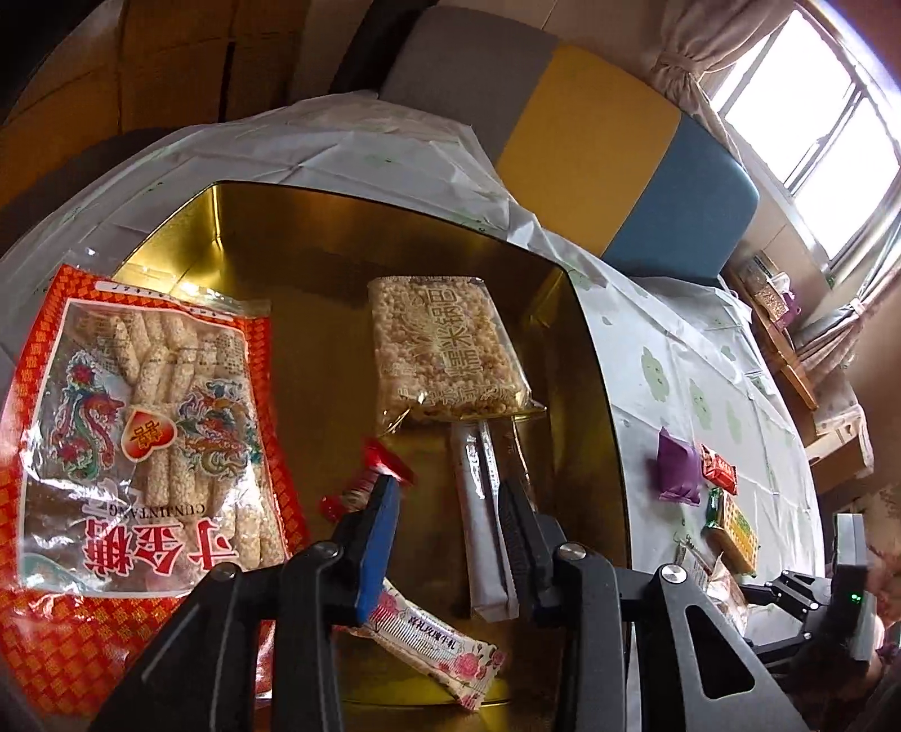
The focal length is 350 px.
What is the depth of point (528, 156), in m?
0.712
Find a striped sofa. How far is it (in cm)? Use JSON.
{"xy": [592, 147], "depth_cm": 65.7}
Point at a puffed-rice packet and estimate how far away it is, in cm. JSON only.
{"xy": [444, 343], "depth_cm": 17.9}
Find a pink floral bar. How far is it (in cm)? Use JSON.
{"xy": [427, 653], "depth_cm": 10.9}
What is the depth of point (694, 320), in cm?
72.8
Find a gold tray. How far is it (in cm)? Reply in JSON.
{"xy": [316, 366], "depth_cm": 18.4}
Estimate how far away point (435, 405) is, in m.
0.158
